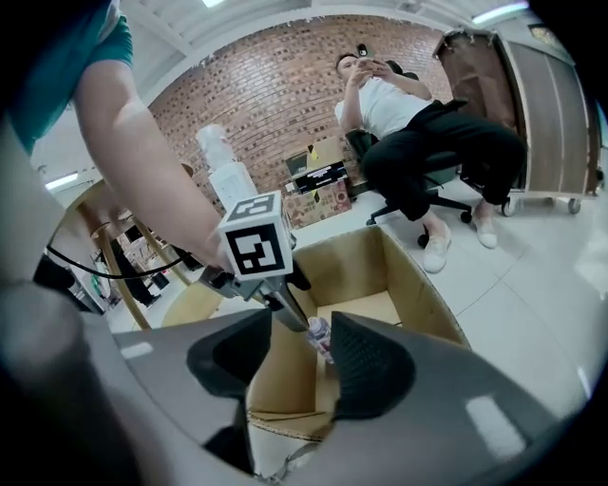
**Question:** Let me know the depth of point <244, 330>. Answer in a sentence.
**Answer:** The depth of point <244, 330> is 0.064 meters.

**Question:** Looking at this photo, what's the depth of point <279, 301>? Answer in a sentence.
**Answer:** From the viewpoint of this photo, point <279, 301> is 0.184 meters away.

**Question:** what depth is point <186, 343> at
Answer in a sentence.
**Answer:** Looking through the camera, point <186, 343> is about 0.038 meters away.

